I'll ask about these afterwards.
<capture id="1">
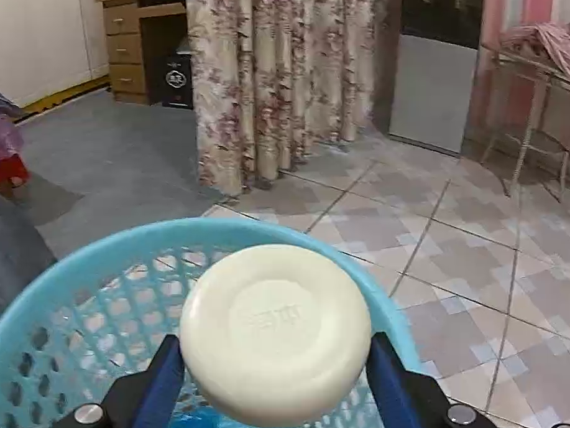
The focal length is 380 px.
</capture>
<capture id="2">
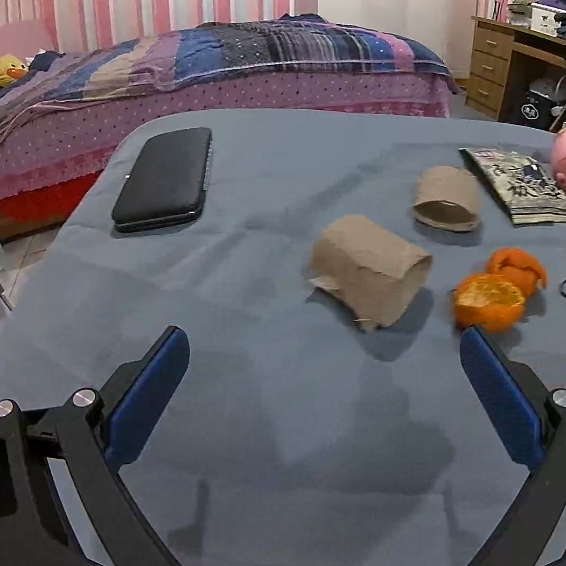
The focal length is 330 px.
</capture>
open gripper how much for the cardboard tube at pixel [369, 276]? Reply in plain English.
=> It's about 65 mm across.
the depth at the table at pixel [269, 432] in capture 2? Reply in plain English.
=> Somewhere near 129 mm.
